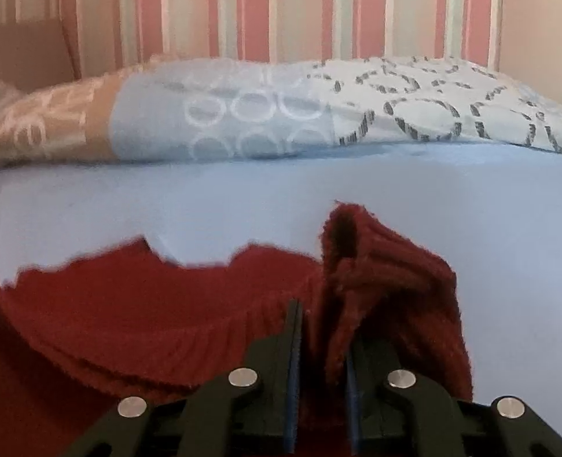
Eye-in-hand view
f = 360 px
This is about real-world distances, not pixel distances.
* **pixel (221, 19) ↔ pixel (168, 134) distance:** 105.3 centimetres
* **foreground pick, pixel (168, 134) vs pixel (221, 19):** pixel (168, 134)
* **Euclidean distance pixel (143, 124) to pixel (364, 373):** 74.8 centimetres
* **point-to-point distance pixel (77, 220)–pixel (364, 3):** 144.6 centimetres
* **camera proximity pixel (364, 3) vs pixel (195, 200):** pixel (195, 200)
* **pixel (143, 124) or pixel (77, 220) nearer camera:** pixel (77, 220)
* **pixel (364, 373) z-depth:** 8.0 centimetres
